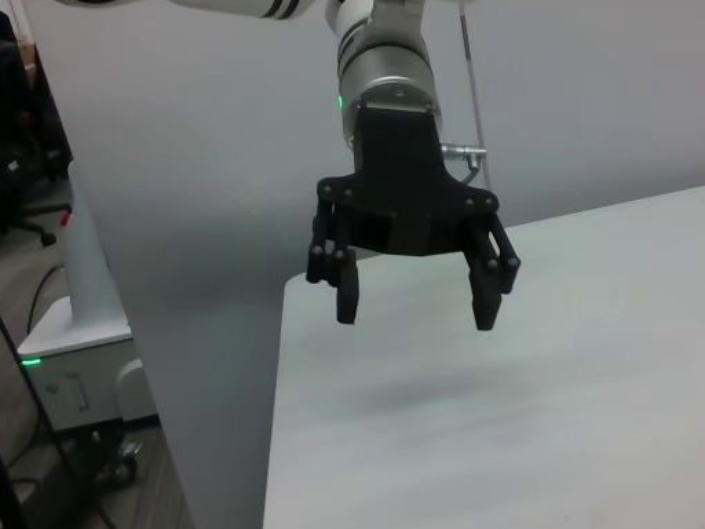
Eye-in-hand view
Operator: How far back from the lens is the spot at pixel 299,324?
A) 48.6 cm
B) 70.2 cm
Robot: B
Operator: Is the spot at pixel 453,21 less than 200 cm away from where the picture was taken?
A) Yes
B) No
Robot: A
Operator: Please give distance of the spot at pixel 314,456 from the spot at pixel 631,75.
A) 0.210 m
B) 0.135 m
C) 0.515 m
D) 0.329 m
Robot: C
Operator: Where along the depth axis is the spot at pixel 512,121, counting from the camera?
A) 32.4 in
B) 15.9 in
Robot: A
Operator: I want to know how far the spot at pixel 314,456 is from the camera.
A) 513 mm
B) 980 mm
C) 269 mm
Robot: A
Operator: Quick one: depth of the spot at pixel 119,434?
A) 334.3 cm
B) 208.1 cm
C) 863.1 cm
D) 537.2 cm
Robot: B
